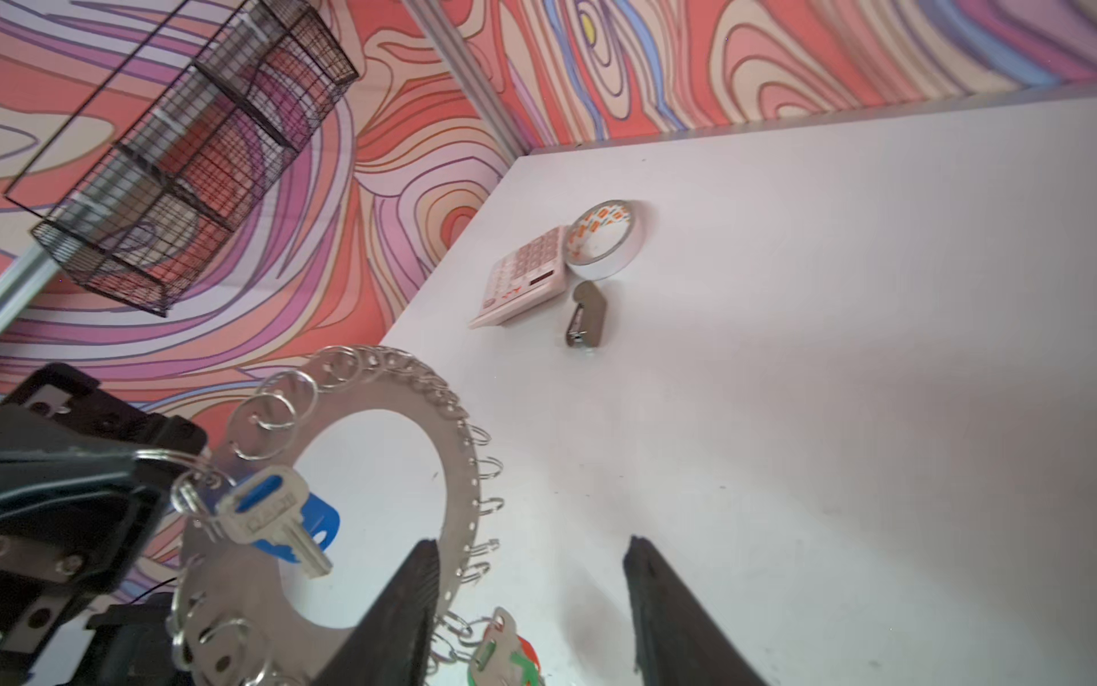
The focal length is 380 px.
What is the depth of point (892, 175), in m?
0.292
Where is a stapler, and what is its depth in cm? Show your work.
Pixel: (584, 315)
Edge pixels: (581, 348), (593, 282)
Apparent size = √((593 - 581)² + (348 - 282)²) = 67 px
Physical size ≈ 6.2 cm
Distance = focal length × physical size / apparent size = 380 × 6.2 / 67 = 35.2 cm
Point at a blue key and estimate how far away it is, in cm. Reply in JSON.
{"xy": [325, 519], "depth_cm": 14.3}
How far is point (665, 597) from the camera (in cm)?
7.3
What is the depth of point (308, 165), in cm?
59.2
